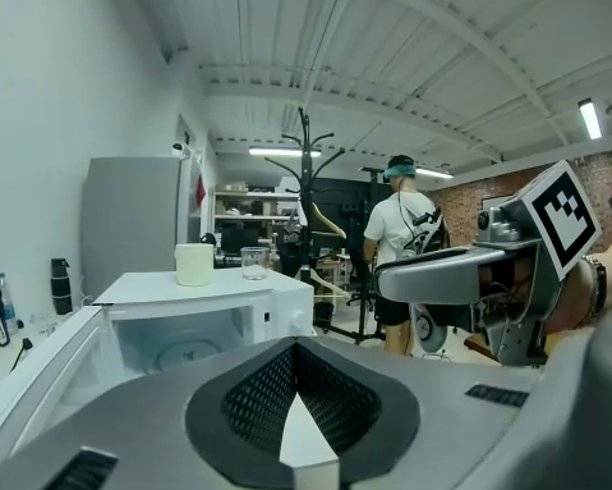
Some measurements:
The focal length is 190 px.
1. what depth is the spot at pixel (169, 302) at
295 millimeters
2. Estimate the camera's range to the spot at pixel (403, 175).
1124 millimeters
3. Camera-to-spot at pixel (192, 308) range?
322 millimeters
4. Taking 2100 millimeters as the threshold, is the spot at pixel (327, 152) beyond it from the camera?
yes
